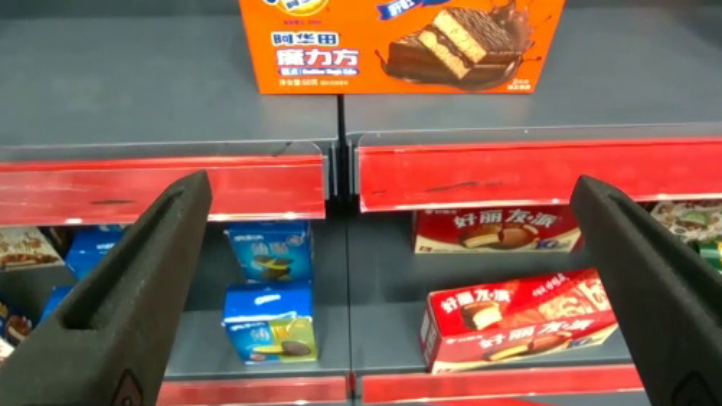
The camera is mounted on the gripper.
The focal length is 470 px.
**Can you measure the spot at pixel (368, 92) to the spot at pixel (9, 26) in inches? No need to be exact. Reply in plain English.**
I get 11 inches.

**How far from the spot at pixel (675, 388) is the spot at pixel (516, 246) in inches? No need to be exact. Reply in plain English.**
roughly 25 inches

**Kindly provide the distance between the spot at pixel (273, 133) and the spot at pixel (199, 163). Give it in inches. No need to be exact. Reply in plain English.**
Just about 2 inches.

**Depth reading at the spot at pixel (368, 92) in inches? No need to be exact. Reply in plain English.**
12 inches.

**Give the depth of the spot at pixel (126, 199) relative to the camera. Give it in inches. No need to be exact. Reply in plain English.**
Around 11 inches.

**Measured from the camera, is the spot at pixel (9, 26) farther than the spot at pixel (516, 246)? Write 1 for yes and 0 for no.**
0

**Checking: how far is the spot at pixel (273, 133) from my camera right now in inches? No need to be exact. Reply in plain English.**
Maybe 11 inches.

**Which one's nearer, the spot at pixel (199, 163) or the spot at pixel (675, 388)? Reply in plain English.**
Going with the spot at pixel (675, 388).

